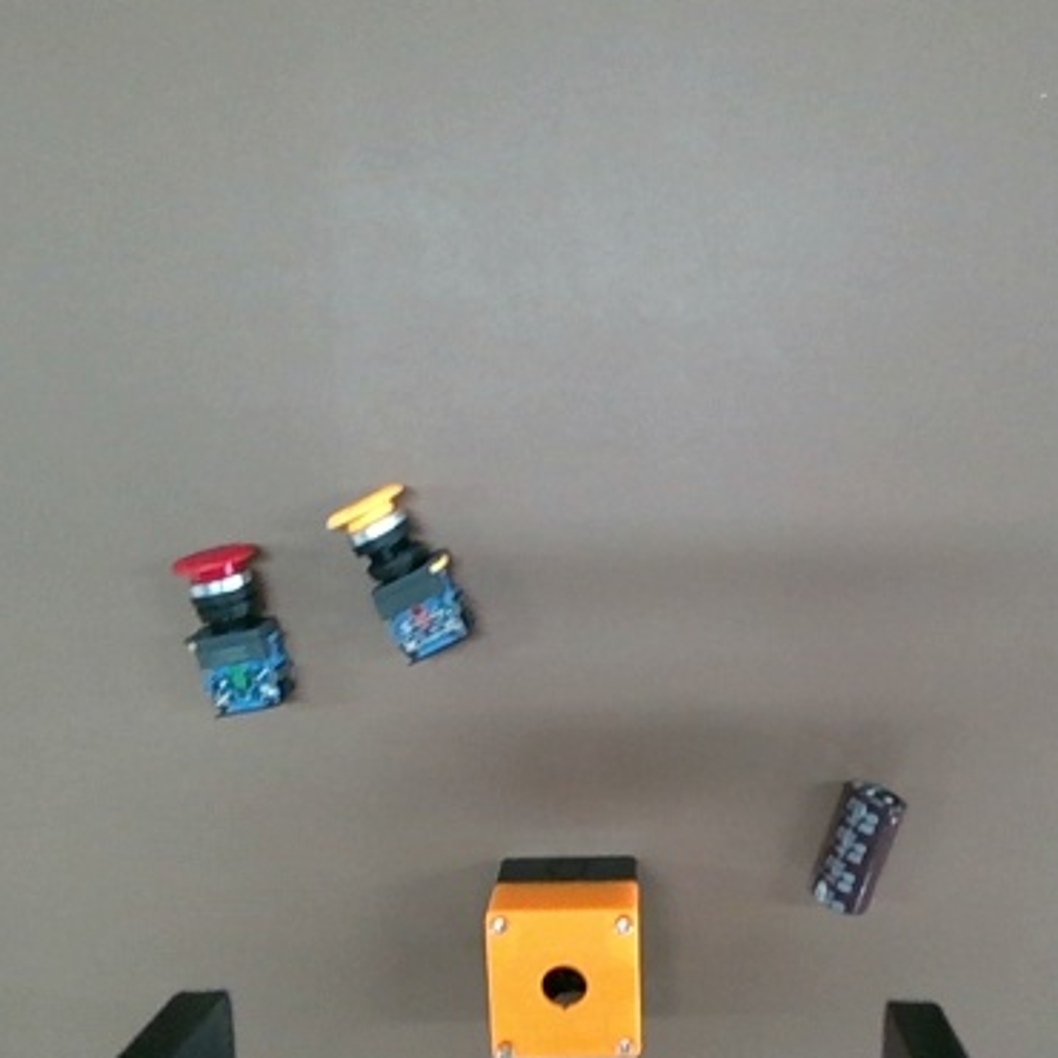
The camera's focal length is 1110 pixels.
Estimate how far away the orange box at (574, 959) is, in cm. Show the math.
Physical size ≈ 7.2 cm
Opposite edges: (487, 959), (639, 959)
Size in the image = 639 - 487 = 152 px
Depth = focal length × physical size / size in the image = 1110 × 7.2 / 152 = 52.6 cm
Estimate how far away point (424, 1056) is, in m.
0.600
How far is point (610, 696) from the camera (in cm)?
55.9
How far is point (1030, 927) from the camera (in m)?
0.586
